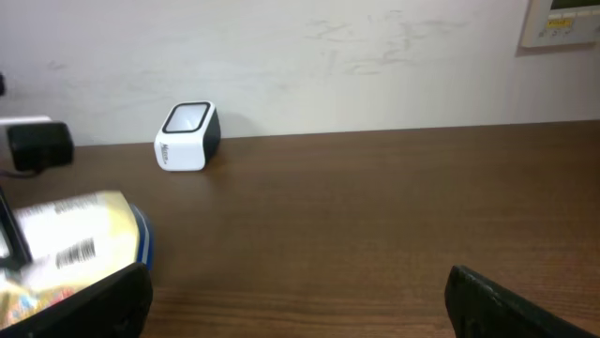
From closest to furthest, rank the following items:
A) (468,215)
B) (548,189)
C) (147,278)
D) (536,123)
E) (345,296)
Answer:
(147,278)
(345,296)
(468,215)
(548,189)
(536,123)

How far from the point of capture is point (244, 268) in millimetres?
329

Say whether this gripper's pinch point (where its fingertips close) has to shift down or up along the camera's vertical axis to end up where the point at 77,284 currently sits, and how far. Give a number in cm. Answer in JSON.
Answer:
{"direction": "down", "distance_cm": 5.2}

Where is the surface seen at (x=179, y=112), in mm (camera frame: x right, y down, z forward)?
(-221, -104, 569)

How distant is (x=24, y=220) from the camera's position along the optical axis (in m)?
0.251

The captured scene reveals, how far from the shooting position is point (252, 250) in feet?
1.158

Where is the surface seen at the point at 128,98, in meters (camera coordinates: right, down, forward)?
(-0.353, -0.146, 0.633)

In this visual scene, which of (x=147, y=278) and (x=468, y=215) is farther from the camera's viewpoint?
(x=468, y=215)

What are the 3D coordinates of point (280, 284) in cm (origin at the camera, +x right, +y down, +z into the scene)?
(-1.7, 11.7, 30.7)

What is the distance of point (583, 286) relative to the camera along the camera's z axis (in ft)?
0.903

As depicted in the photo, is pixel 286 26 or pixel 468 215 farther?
pixel 286 26

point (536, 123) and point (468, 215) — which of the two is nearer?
point (468, 215)

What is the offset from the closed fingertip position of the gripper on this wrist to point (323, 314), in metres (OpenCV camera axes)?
(0.024, 0.097, 0.179)

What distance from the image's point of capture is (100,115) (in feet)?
2.157

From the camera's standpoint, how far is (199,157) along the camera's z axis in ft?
1.709

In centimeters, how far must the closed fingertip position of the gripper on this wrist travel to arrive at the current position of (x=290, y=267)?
24.1

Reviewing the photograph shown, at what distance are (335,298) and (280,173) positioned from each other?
0.835ft

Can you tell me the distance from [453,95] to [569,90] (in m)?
0.208

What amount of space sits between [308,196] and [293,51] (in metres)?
0.287

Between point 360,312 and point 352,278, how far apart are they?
3.9cm

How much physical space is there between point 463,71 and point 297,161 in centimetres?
35.0

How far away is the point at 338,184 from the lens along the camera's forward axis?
18.03 inches

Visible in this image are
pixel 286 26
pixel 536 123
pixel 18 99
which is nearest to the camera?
pixel 286 26

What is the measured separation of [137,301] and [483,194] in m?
0.436

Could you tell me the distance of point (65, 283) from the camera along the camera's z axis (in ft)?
0.751

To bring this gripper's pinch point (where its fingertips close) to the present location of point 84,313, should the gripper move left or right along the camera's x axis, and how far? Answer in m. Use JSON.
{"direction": "left", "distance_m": 0.047}

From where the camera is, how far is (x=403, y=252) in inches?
12.98
